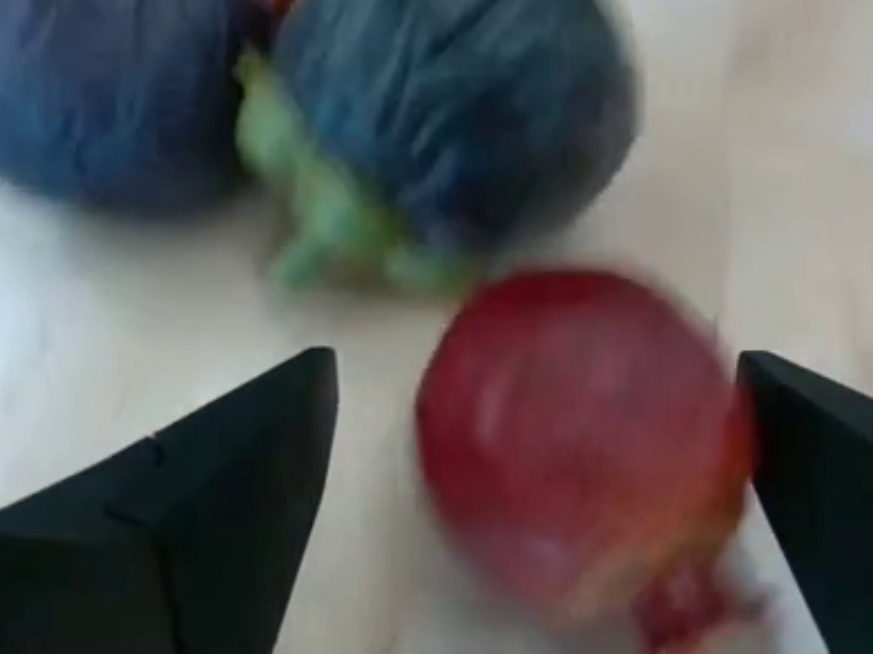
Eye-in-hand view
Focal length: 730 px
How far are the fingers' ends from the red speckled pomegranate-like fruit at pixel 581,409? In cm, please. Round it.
4 cm
